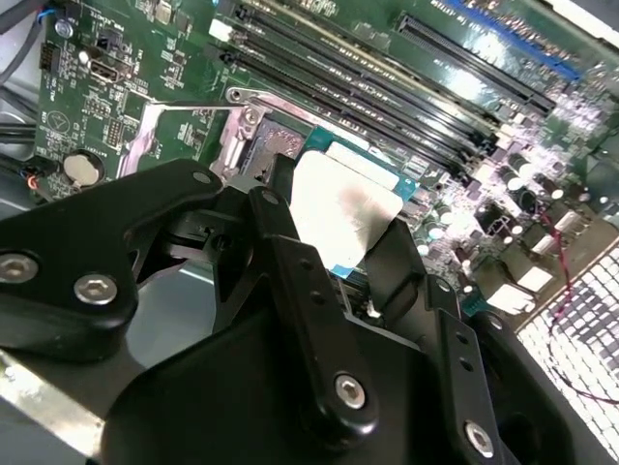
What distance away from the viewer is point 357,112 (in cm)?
20.3

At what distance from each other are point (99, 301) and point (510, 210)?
0.232 m

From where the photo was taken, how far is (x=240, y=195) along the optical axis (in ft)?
0.380

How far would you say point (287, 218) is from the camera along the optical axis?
10.4 centimetres

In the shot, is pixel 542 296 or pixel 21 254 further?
pixel 542 296

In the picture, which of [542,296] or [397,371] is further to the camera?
[542,296]

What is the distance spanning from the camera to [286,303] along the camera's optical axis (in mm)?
75

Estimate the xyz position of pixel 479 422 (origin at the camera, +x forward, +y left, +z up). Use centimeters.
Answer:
(6.9, -3.1, -3.5)

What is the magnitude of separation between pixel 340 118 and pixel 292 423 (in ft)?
0.562

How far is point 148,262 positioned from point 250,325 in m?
0.039

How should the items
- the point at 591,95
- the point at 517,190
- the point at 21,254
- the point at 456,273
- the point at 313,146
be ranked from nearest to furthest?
the point at 21,254, the point at 313,146, the point at 591,95, the point at 517,190, the point at 456,273

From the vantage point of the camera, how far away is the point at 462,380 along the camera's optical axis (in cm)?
7.8

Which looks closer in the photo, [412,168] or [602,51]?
[602,51]

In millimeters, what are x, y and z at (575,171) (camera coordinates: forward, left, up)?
(217, -153, 33)

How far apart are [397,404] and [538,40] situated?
18.3cm

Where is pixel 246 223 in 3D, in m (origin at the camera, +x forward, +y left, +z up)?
(0.105, 0.017, 0.002)

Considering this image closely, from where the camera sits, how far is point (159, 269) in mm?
98

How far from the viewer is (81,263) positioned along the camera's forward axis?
6.5 cm

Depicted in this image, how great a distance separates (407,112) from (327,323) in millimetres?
159

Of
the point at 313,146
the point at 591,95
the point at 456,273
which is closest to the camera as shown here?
the point at 313,146

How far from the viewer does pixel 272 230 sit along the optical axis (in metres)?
0.095

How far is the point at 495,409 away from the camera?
0.092 metres

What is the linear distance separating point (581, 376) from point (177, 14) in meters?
0.302
